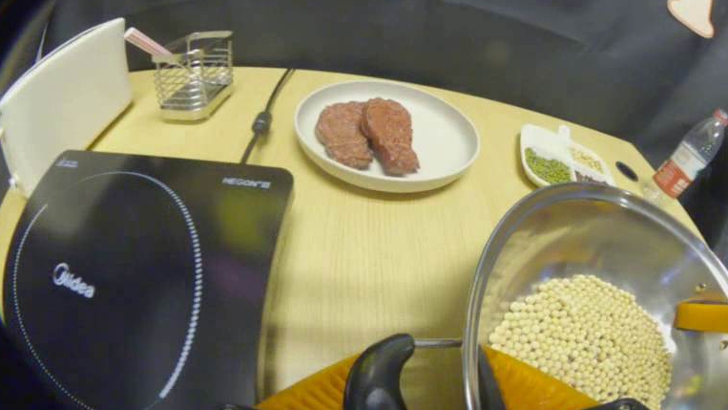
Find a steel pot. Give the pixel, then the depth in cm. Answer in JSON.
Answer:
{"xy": [611, 236], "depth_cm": 19.2}

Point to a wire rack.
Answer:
[196,78]

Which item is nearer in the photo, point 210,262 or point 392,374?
point 392,374

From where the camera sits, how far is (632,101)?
43.6 centimetres

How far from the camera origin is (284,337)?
17.3cm

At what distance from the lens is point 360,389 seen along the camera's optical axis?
9.1 cm

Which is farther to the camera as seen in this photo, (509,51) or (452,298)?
(509,51)

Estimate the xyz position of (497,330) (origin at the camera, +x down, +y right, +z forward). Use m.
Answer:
(0.095, 0.084, 0.171)

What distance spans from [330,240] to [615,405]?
8.23 inches

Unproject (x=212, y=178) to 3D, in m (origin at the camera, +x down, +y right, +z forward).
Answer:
(-0.020, -0.107, 0.194)

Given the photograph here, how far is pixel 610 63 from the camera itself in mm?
383

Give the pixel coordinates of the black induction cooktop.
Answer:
(124, 274)

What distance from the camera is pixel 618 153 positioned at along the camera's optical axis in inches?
18.00

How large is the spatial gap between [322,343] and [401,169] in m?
0.179

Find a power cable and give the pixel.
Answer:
(262, 121)

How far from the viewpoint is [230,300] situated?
0.136 meters

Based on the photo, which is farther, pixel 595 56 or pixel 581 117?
pixel 581 117

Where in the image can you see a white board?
(62,102)

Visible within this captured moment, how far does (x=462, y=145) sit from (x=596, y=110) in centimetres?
43.0

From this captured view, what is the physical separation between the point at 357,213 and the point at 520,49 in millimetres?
433

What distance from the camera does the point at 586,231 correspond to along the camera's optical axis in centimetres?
19.2

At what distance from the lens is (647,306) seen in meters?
0.176
